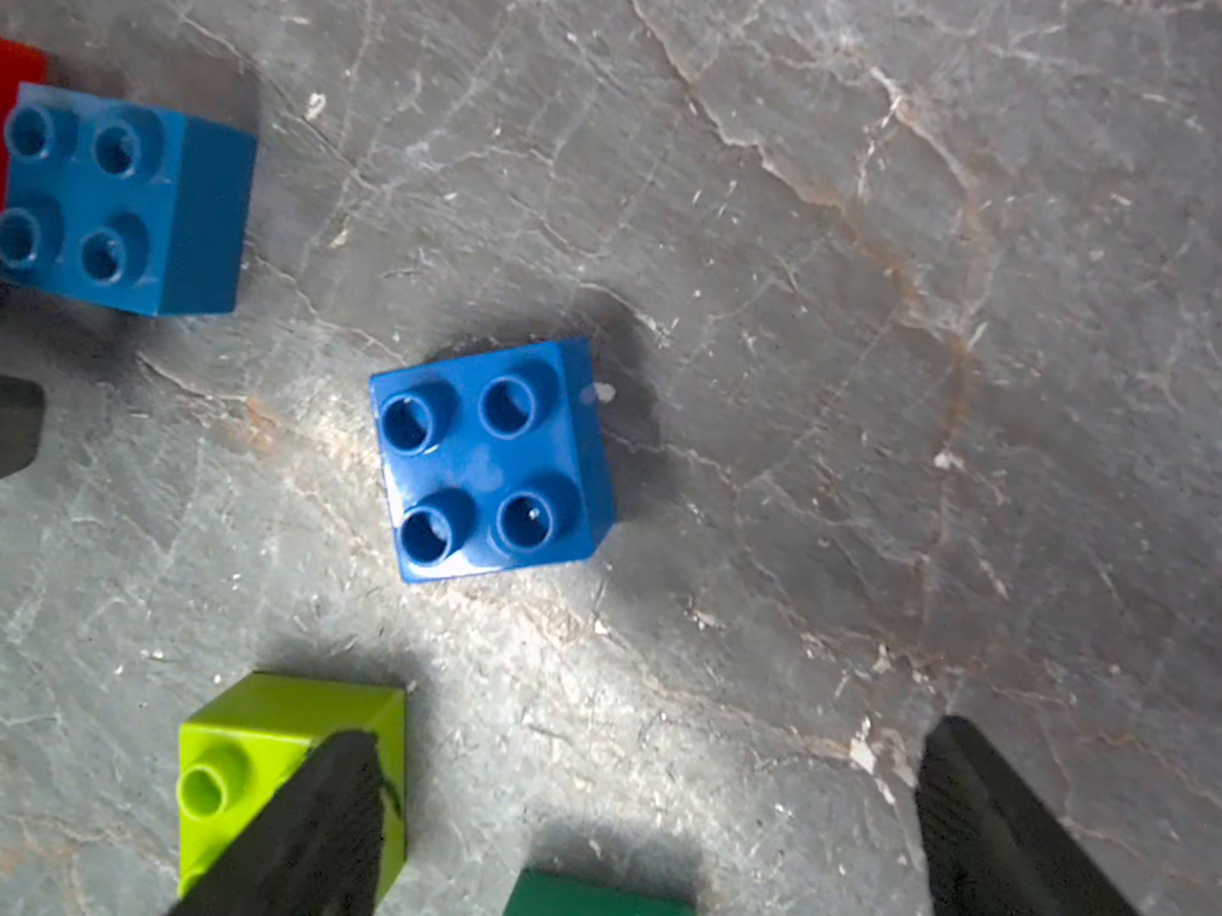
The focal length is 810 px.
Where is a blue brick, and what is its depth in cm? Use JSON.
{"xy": [124, 215], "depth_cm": 13.6}
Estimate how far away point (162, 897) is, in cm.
15.8
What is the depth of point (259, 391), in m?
0.15
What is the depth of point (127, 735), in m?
0.16
